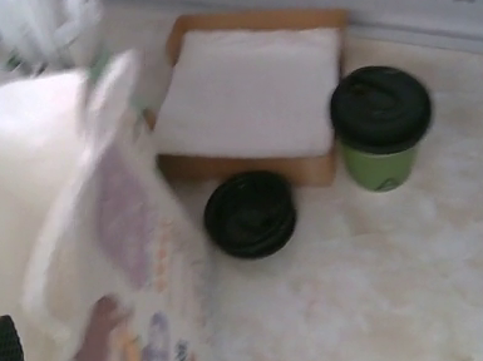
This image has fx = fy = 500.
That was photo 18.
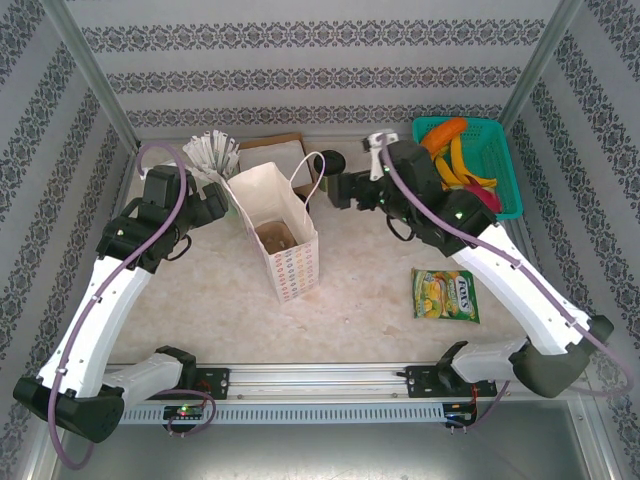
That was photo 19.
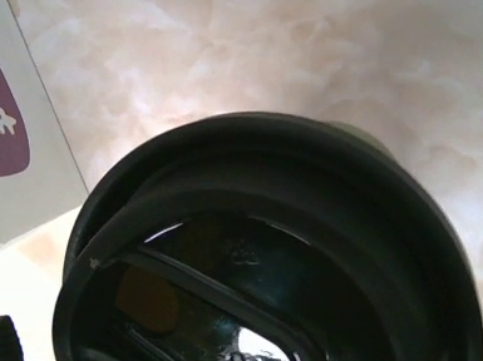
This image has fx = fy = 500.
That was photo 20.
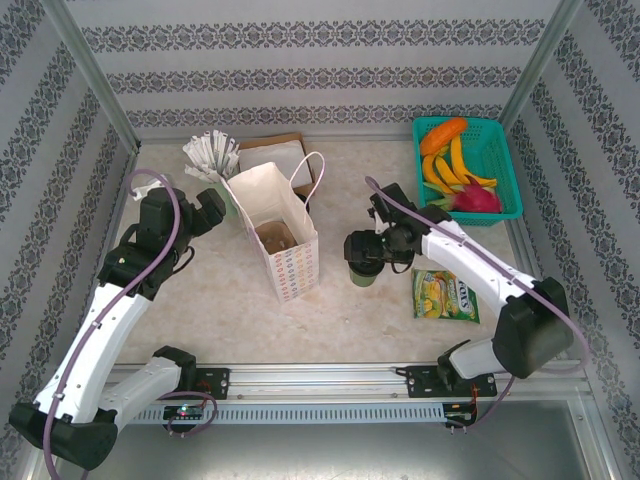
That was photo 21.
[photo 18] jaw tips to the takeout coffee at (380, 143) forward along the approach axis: 0.295 m
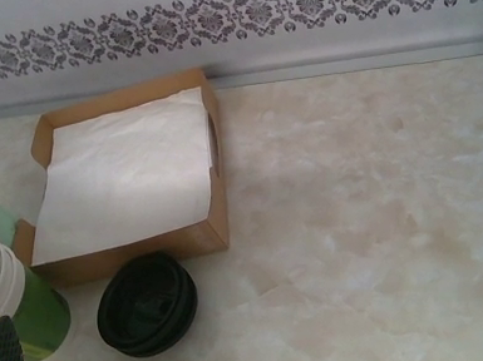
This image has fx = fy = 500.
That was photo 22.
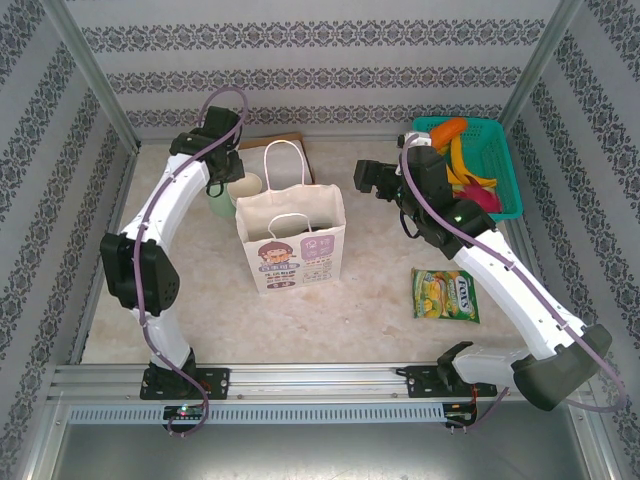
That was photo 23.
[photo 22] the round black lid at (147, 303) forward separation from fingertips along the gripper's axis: 0.277 m
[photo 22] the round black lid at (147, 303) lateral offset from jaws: left 0.099 m
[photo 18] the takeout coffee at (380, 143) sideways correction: right 0.102 m
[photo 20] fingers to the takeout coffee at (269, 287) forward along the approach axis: 0.006 m
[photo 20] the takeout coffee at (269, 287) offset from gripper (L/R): right 0.002 m
